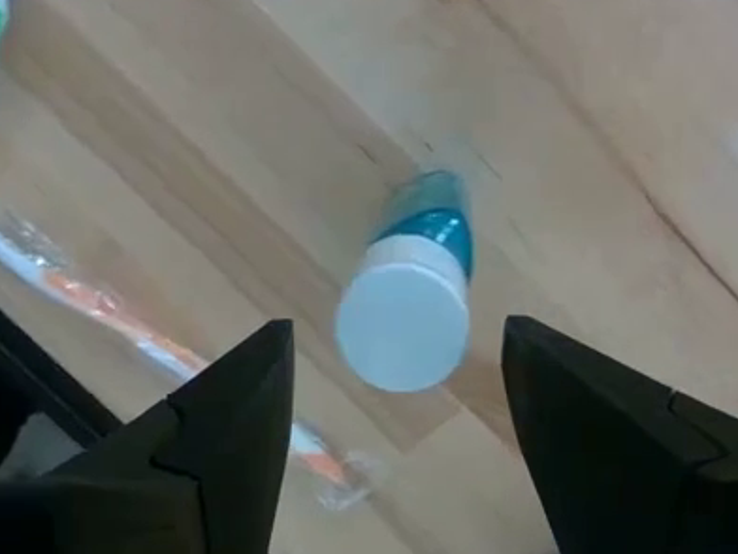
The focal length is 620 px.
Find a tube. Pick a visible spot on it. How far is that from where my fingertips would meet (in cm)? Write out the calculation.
Where the fingertips would meet: at (412, 350), depth ≈ 10.9 cm
Tube: at (413, 298), depth ≈ 9.8 cm
Forward = object depth − fingertip depth = 9.8 − 10.9 = -1.1 cm
Right of the fingertips ≈ -0.1 cm
Down from the fingertips ≈ -1.0 cm
Total distance = √(forward² + right² + down²) = √((-1.1)² + (-0.1)² + (-1.0)²) = 1.5 cm
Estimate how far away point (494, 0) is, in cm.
16.6
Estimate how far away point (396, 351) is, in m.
0.100
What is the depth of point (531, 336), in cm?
9.6
